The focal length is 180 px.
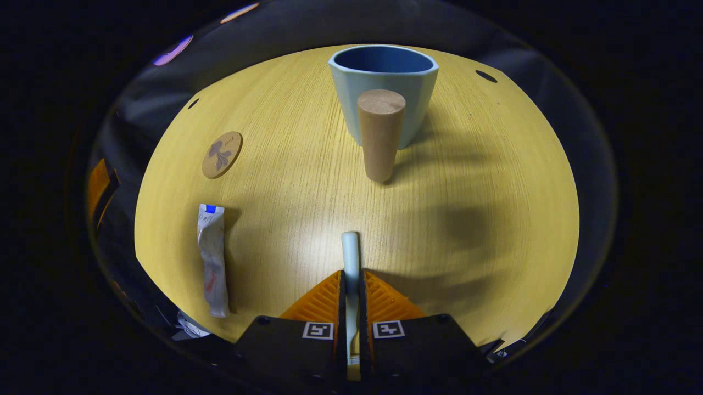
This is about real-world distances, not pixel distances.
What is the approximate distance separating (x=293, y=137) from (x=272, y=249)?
13.8 centimetres

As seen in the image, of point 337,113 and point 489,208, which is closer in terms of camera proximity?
point 489,208

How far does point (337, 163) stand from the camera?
166mm

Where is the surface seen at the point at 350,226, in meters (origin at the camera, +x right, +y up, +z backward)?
(-0.002, -0.024, -0.149)

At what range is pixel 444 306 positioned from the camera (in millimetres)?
119

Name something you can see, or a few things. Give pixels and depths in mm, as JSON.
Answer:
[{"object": "round coaster", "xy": [221, 154], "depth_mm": 187}, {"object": "light blue cup", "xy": [382, 82], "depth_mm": 78}, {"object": "pale toothbrush", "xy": [350, 252], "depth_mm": 136}, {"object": "toothpaste tube", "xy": [211, 261], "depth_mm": 131}]

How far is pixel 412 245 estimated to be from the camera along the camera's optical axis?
0.14m

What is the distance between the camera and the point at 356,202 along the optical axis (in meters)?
0.15

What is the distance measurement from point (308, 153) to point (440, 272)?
182mm

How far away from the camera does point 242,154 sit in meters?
0.18

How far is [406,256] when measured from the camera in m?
0.14

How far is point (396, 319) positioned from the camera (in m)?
0.07

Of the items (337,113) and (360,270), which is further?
(337,113)

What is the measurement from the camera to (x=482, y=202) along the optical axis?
0.458 ft

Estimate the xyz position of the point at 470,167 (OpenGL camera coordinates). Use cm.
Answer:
(12.3, 4.1, -15.0)

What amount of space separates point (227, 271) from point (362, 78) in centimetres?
24.1

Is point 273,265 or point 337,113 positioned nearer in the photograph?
point 273,265

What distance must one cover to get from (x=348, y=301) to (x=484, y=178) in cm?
18.8
